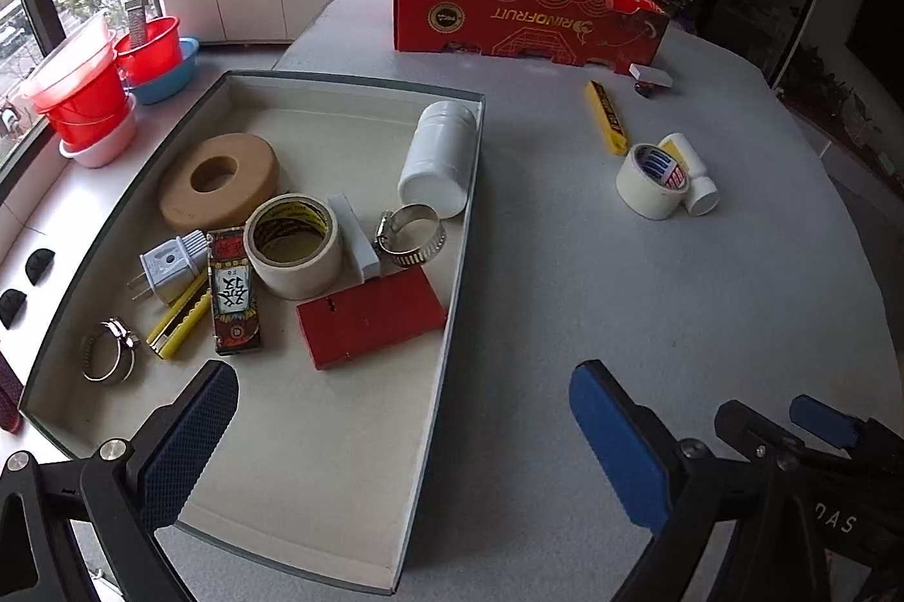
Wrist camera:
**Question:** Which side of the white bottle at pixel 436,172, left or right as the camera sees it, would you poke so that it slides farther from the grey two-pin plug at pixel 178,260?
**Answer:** left

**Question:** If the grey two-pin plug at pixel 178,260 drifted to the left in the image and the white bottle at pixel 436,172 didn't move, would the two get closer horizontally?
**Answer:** no

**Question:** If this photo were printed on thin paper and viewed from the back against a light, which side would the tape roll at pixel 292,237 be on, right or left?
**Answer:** right

